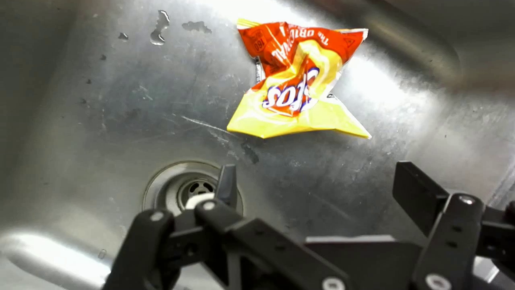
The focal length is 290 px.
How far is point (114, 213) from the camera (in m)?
0.34
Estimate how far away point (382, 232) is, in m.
0.34
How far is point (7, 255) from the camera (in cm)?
30.9
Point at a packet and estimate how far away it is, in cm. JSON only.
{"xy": [297, 87], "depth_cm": 24.9}
